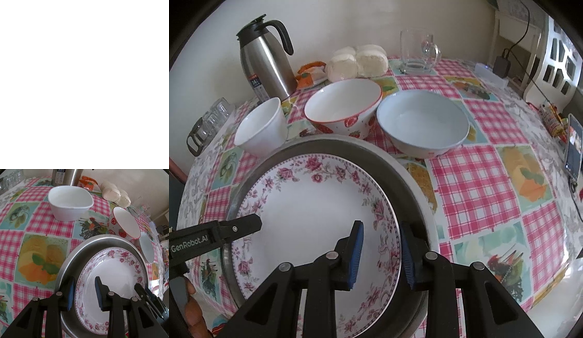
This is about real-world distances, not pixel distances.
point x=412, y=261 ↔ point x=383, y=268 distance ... 4.4 centimeters
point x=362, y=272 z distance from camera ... 12.1 centimeters
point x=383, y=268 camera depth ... 11.0 centimeters
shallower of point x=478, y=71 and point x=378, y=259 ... Point x=378, y=259
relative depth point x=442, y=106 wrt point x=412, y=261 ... 11.6 centimeters
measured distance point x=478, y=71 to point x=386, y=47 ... 31.7 centimeters
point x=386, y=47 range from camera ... 40.1 centimeters
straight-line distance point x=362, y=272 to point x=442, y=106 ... 22.3 centimeters
